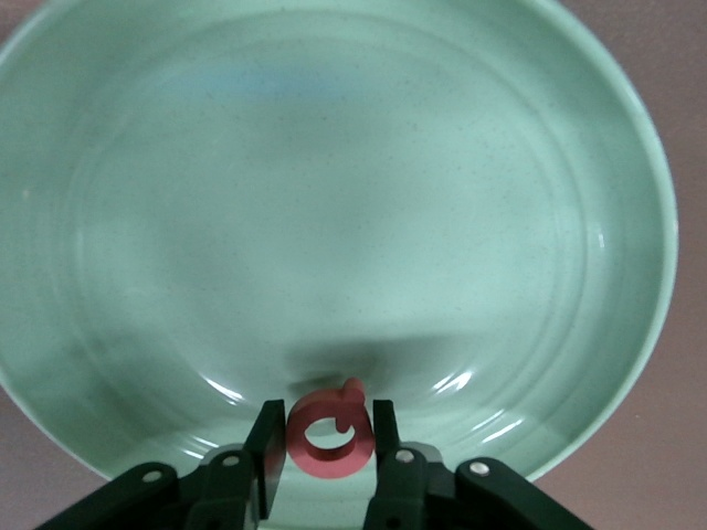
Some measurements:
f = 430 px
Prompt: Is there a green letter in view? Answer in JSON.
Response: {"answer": false}

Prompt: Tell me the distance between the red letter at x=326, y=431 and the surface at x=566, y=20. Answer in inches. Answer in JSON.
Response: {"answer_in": 5.9}

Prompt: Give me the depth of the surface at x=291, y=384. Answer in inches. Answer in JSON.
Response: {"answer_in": 6.3}

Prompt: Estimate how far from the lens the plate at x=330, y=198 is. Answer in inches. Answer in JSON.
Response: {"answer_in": 5.0}

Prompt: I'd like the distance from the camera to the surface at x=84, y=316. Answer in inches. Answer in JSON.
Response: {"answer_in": 5.4}

